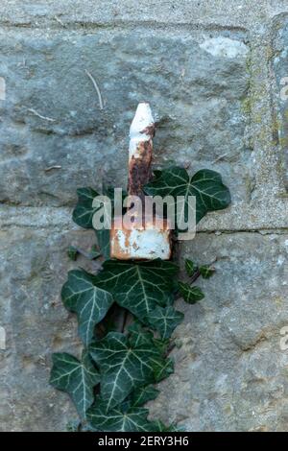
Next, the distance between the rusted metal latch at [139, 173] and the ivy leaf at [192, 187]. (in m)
0.054
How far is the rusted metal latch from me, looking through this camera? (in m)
0.923
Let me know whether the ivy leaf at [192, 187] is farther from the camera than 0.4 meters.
yes
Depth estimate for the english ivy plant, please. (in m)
0.941
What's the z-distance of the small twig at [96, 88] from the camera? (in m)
0.970
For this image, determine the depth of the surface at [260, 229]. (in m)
0.964
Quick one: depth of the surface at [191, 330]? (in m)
0.953
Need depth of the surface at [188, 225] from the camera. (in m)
0.958
